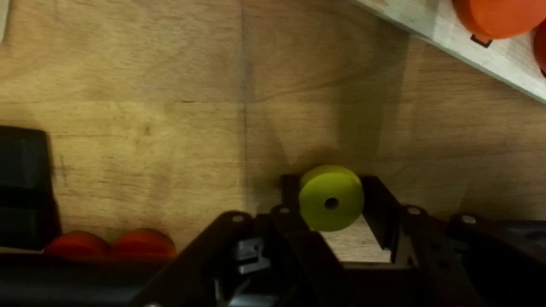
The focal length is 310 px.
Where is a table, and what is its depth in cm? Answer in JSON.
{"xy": [170, 140], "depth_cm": 16.0}
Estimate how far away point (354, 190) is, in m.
0.16
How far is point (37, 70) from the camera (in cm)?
14.8
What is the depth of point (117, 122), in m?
0.16
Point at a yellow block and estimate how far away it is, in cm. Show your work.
Location: (332, 192)
Endpoints: (326, 164), (335, 230)
Size in the image = sqrt((335 - 326)^2 + (230 - 164)^2) = 67 px
Actual size: about 3.5 cm
Depth = focal length * actual size / size in the image = 310 * 3.5 / 67 = 16.2 cm
